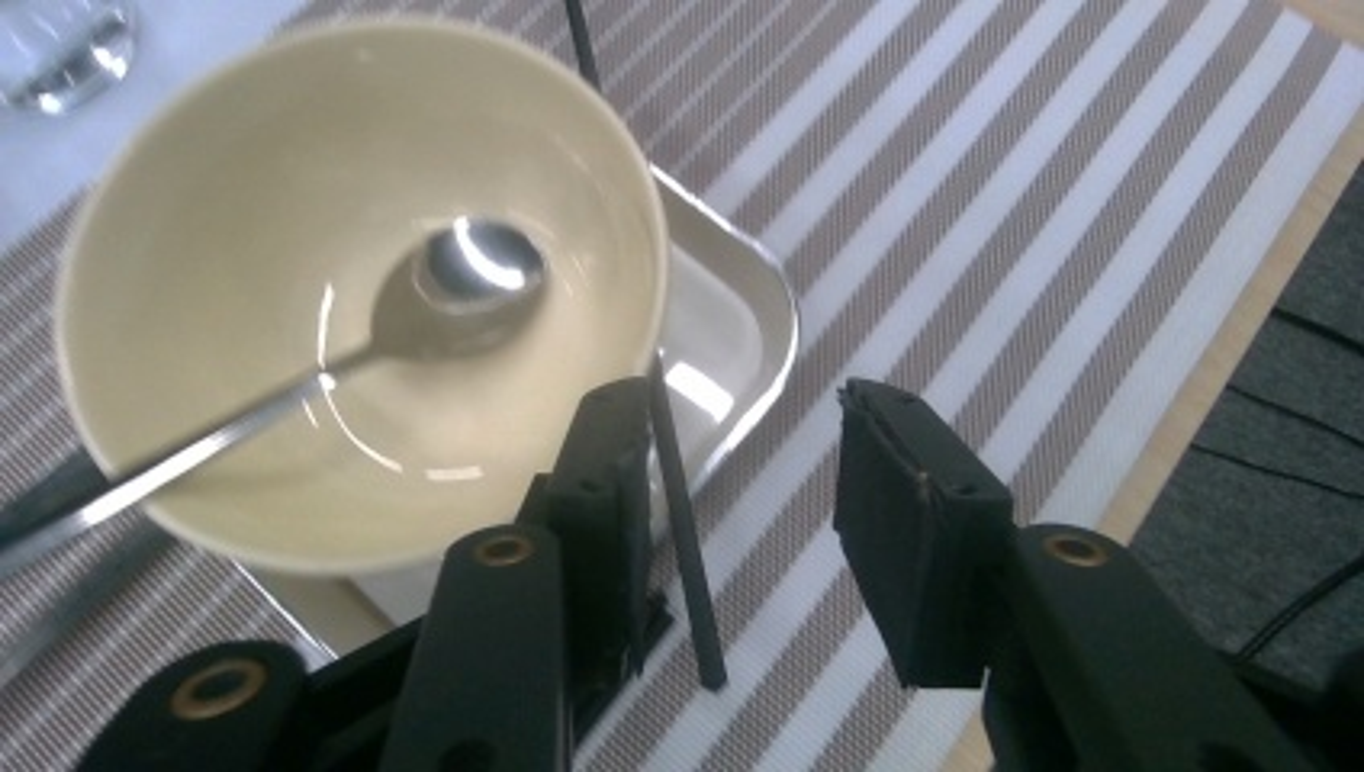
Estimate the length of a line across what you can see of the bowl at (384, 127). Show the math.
Physical size ≈ 12.0 cm
Edge pixels: (152, 516), (561, 66)
Apparent size = sqrt((561 - 152)^2 + (516 - 66)^2) = 608 px
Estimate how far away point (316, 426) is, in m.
0.180
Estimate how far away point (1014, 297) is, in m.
0.215
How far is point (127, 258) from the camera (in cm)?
14.6
